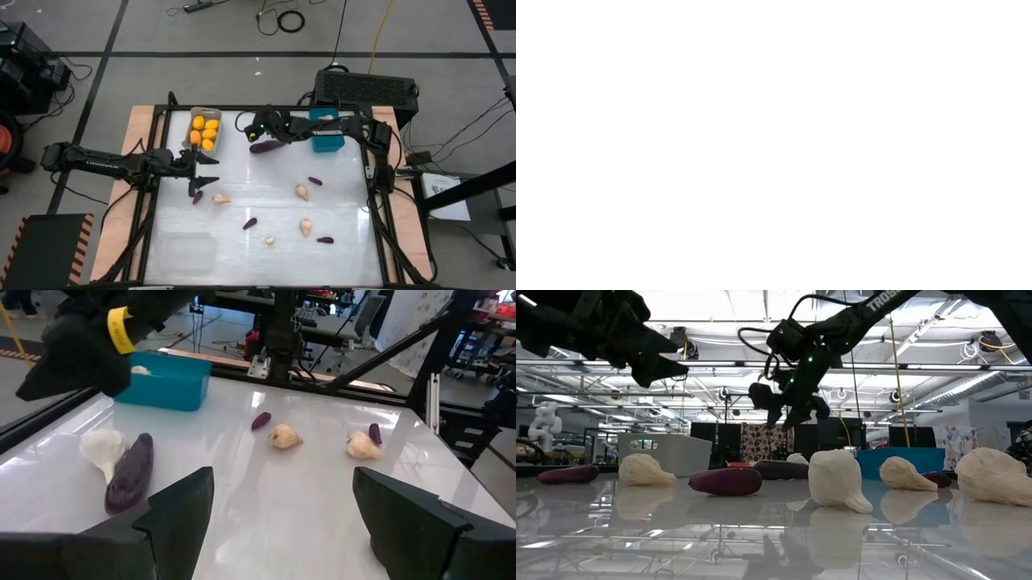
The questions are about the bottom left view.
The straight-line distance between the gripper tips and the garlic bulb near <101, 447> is 0.306 meters.
